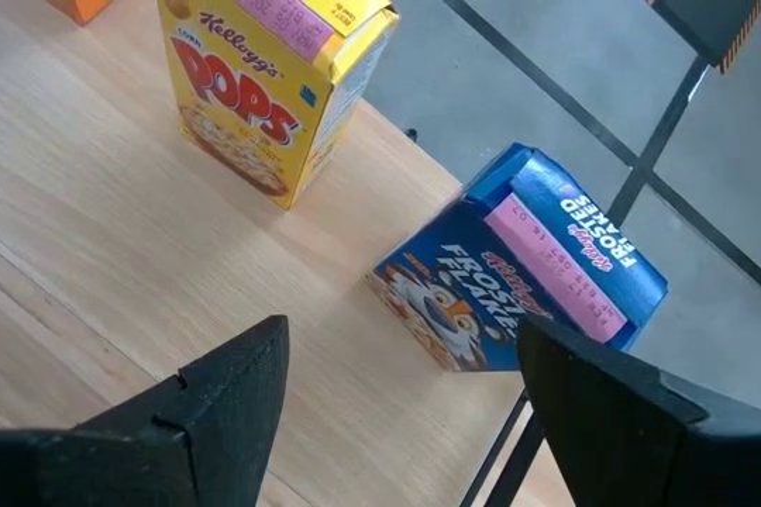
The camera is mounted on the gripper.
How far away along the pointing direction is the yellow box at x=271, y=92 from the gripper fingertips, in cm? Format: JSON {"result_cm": 7.9}
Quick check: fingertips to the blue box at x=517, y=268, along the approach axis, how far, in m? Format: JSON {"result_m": 0.039}
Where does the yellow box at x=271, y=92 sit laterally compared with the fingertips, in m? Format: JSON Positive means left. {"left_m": 0.045}
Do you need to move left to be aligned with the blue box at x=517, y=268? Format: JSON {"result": false}
